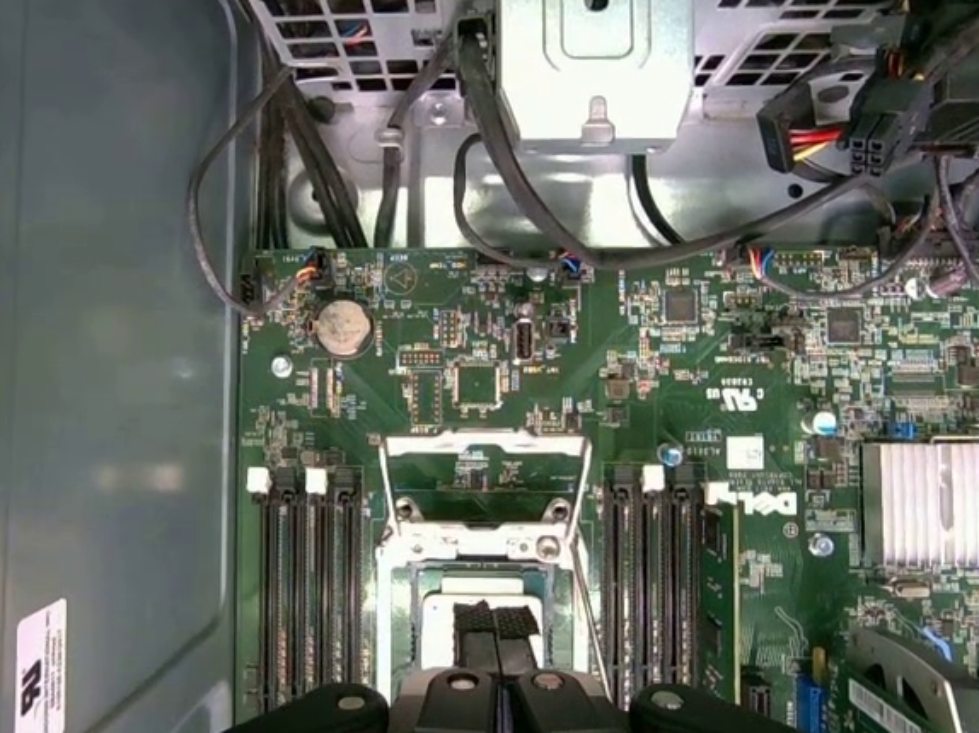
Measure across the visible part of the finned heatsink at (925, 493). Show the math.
True size: about 4.2 cm
Edges: (925, 444), (925, 566)
Apparent size = 566 - 444 = 122 px
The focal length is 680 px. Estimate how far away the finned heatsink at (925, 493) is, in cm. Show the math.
Distance = focal length * true size / apparent size = 680 * 4.2 / 122 = 23.4 cm
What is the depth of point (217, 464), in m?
0.239
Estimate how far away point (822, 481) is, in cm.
23.8
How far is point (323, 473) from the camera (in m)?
0.231
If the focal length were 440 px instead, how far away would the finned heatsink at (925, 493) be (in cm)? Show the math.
Distance = focal length * true size / apparent size = 440 * 4.2 / 122 = 15.1 cm
